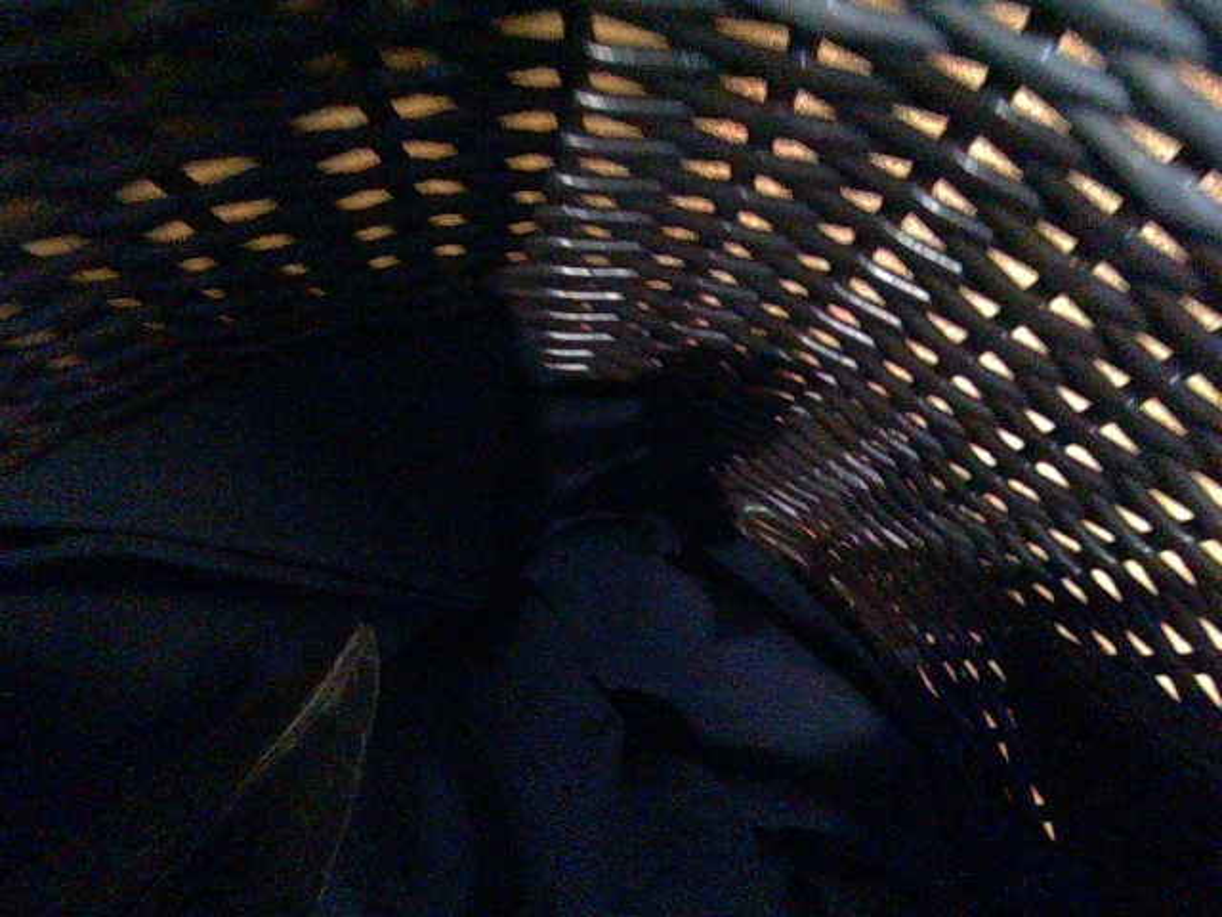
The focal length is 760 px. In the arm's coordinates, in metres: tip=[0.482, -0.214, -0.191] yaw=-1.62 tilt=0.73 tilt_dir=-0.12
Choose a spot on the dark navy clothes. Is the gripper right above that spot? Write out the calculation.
Dark navy clothes: pixel (631, 650)
Where the gripper would land: (619, 631)
Offset right in the image ≈ 0.003 m
Offset up in the image ≈ -0.005 m
Image right, in the arm's axes = (cos(yaw), sin(yaw)) = (cos(-1.62), sin(-1.62)) = (-0.049, -0.999)
Image up, in the arm's axes = (-sin(yaw), cos(yaw)) = (0.999, -0.049)
Move = offset right × image right + offset up × image up = 0.003 × (-0.049, -0.999) + (-0.005) × (0.999, -0.049) = (-0.005, -0.003) m
Goal = tip + move = (0.482, -0.214) + (-0.005, -0.003) = (0.477, -0.217) m
Length of the move = √((-0.005)² + (-0.003)²) = 0.006 m
Lined up (within 0.02 m)? 0.006 < 0.02, so yes
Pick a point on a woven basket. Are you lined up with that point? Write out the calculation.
Woven basket: pixel (858, 249)
Where the gripper would land: (619, 631)
Offset right in the image ≈ 0.035 m
Offset up in the image ≈ 0.066 m
Image right, in the arm's axes = (cos(yaw), sin(yaw)) = (cos(-1.62), sin(-1.62)) = (-0.049, -0.999)
Image up, in the arm's axes = (-sin(yaw), cos(yaw)) = (0.999, -0.049)
Move = offset right × image right + offset up × image up = 0.035 × (-0.049, -0.999) + 0.066 × (0.999, -0.049) = (0.064, -0.038) m
Goal = tip + move = (0.482, -0.214) + (0.064, -0.038) = (0.546, -0.252) m
Length of the move = √(0.064² + (-0.038)²) = 0.074 m
Lined up (within 0.02 m)? 0.074 ≥ 0.02, so no
